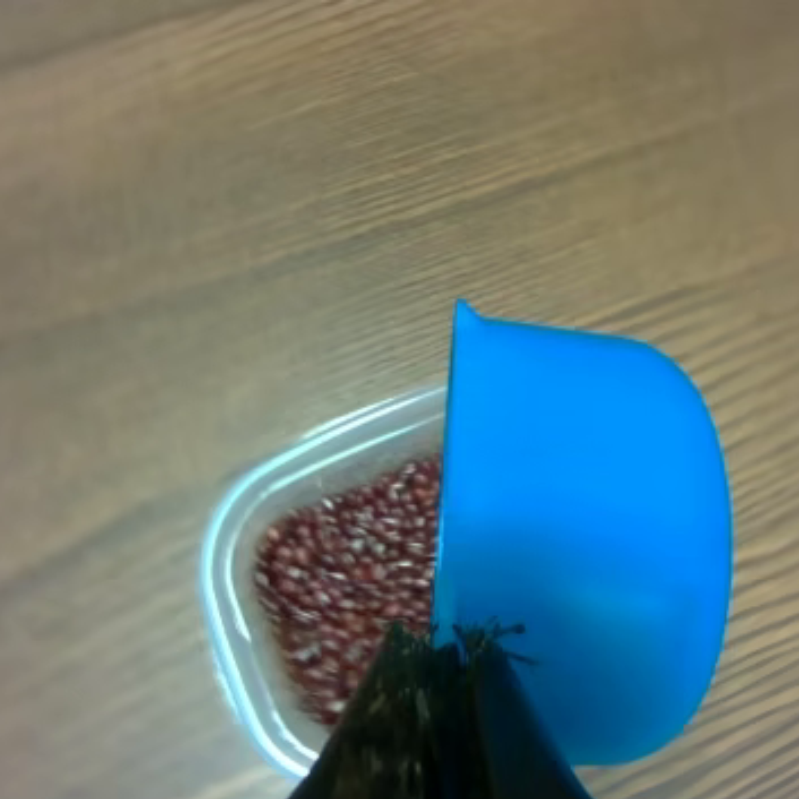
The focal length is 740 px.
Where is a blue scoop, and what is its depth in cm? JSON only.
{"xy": [585, 555], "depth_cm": 10.4}
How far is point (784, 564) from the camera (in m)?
0.321
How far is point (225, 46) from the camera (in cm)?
39.7
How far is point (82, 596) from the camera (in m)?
0.302
